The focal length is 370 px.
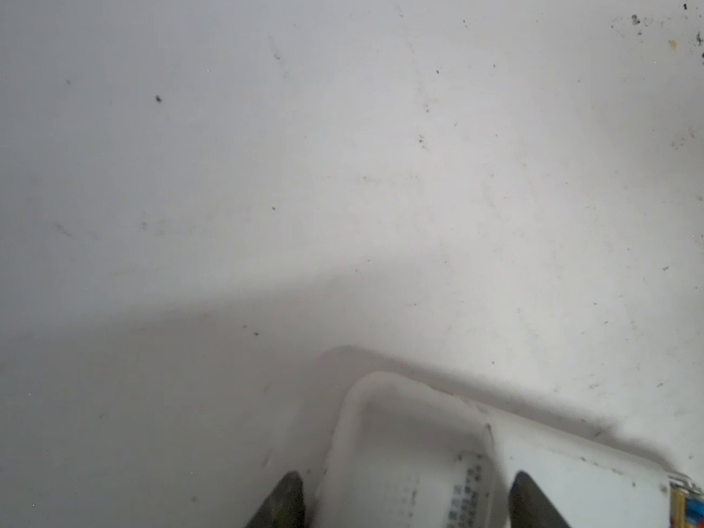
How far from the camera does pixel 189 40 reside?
0.412ft

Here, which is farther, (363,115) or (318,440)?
(363,115)

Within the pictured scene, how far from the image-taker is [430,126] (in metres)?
0.134

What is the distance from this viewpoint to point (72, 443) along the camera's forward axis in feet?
0.299

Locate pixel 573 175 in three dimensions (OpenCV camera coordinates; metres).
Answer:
(0.092, -0.034, 0.141)

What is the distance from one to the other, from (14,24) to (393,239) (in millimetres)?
117

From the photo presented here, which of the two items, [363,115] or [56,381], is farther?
[363,115]

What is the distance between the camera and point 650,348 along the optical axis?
0.125 m

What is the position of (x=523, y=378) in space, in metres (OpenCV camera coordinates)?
(0.057, 0.035, 0.113)

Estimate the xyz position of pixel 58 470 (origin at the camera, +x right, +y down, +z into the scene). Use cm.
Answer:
(-6.3, 4.3, 9.0)

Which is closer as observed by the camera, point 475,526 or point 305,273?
point 475,526

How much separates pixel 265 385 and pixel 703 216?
203 mm

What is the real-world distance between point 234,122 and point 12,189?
5.5cm

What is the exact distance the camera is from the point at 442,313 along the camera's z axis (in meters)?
0.114

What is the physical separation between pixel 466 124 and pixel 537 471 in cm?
11.3

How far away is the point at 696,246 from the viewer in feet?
0.477

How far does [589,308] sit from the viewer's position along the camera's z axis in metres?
0.124

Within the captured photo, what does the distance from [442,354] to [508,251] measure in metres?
0.043

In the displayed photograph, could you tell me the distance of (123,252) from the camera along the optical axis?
0.105 meters

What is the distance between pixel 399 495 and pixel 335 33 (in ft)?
0.460

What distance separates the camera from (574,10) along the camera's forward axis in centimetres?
17.3
